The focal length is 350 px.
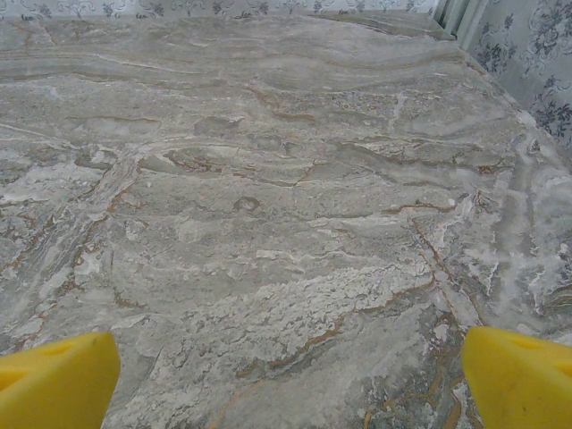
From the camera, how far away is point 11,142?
229 mm

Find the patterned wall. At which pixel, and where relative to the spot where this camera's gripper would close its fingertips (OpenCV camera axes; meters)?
(536, 54), offset (0.243, -0.193, 0.245)

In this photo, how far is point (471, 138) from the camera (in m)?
0.26

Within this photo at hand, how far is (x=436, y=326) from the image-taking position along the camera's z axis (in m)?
0.16

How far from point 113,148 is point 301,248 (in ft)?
0.47

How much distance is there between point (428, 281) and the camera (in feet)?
0.58

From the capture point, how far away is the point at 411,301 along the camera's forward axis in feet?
0.56

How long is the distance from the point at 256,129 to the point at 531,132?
0.21 m

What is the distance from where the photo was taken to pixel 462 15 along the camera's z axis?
40.9 cm

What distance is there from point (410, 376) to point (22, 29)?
42.9 centimetres

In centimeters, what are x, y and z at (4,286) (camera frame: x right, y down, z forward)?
(-13.5, 3.4, 16.5)

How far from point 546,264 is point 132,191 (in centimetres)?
23.7

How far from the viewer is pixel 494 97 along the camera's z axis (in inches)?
11.50

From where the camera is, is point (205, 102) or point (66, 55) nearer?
point (205, 102)

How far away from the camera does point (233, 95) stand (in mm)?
275

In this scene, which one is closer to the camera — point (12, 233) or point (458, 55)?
point (12, 233)

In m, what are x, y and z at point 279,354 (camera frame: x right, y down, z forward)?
(-0.003, 0.061, 0.152)

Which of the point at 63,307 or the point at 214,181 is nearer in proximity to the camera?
the point at 63,307
